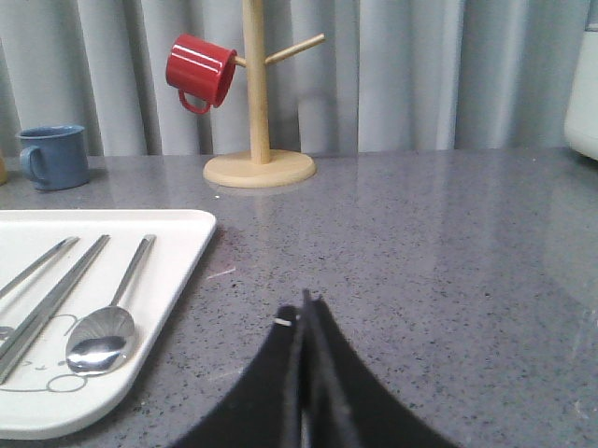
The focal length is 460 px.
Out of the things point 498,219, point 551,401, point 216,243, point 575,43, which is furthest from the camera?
point 575,43

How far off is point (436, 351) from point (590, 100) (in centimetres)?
44.2

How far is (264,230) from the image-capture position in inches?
17.06

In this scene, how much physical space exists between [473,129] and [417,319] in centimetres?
49.3

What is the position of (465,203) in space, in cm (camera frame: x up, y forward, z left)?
(1.1, 48.4, -17.8)

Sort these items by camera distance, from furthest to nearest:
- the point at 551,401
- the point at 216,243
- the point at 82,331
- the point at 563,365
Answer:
the point at 216,243 → the point at 82,331 → the point at 563,365 → the point at 551,401

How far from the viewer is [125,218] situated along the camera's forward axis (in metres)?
0.450

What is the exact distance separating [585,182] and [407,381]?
1.383ft

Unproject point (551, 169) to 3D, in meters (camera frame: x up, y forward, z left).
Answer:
(0.056, 0.588, -0.324)

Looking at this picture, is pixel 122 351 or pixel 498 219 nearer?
pixel 122 351

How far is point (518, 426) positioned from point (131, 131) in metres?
0.632

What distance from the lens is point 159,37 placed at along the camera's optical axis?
0.636 meters

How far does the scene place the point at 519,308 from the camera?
0.301m

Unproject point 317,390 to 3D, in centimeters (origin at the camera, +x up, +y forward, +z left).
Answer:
(-3.0, 7.9, -0.4)

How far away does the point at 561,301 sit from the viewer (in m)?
0.307

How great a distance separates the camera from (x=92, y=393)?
239 mm

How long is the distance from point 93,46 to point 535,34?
2.001ft

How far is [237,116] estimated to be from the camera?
67.9 centimetres

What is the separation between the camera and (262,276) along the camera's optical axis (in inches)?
13.75

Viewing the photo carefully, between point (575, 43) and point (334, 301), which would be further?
point (575, 43)

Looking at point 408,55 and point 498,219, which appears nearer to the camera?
point 498,219

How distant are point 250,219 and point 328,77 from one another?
308 mm

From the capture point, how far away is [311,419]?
8.9cm
